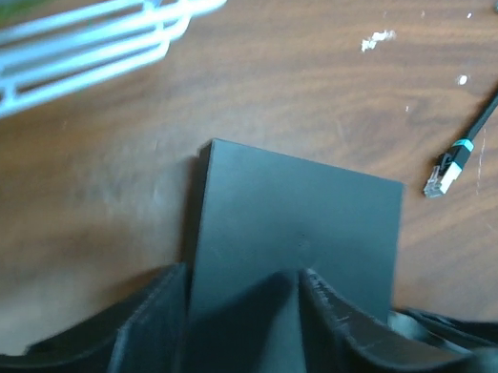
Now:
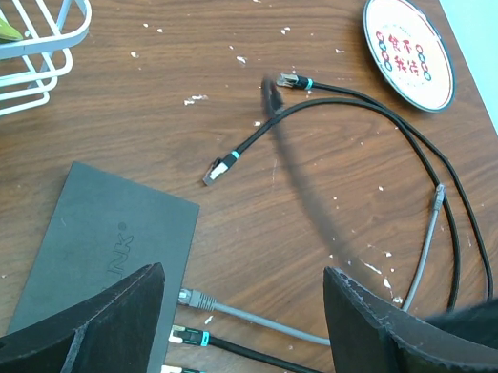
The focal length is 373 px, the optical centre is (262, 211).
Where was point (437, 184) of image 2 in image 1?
out of view
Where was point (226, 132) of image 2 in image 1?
[420, 95]
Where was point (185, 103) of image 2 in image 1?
[363, 47]
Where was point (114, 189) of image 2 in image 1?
[272, 210]
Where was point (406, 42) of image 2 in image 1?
out of view
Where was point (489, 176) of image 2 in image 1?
out of view
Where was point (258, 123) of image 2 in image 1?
[463, 79]
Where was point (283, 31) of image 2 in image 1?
out of view
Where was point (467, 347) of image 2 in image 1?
on the gripper
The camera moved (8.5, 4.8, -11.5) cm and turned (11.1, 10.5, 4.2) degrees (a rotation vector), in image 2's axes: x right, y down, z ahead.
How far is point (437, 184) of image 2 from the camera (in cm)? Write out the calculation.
Same point in image 1: out of view, so can't triangulate
Depth ≈ 52.8 cm
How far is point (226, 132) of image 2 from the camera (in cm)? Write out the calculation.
Same point in image 1: (420, 95)
Lens distortion: small
Without the rotation = (420, 95) rotated by (-11.1, -10.5, -4.2) degrees = (334, 167)
Disparity in x = 334 - 226 = 108 px
Pixels from centre = 334 - 262 = 72 px
Depth = (focal length × move right - pixels from centre × move ahead) / disparity = (373 × 8.5 - 72 × (-11.5)) / 108 = (3170.5 - (-828)) / 108 = 3998.5 / 108 = 37.0 cm
